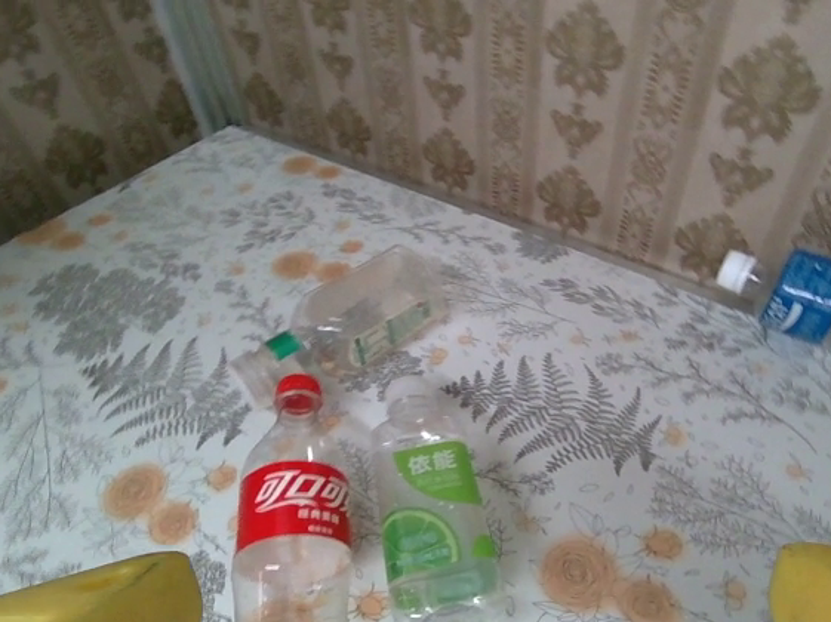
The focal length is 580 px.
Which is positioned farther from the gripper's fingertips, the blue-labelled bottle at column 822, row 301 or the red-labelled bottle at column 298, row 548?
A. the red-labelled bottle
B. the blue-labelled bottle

B. the blue-labelled bottle

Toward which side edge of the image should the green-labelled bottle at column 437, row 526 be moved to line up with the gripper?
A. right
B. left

A. right

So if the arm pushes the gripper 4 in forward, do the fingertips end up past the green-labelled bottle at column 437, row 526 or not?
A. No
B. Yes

A. No

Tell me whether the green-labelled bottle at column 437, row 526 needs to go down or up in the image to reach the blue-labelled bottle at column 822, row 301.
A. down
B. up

B. up

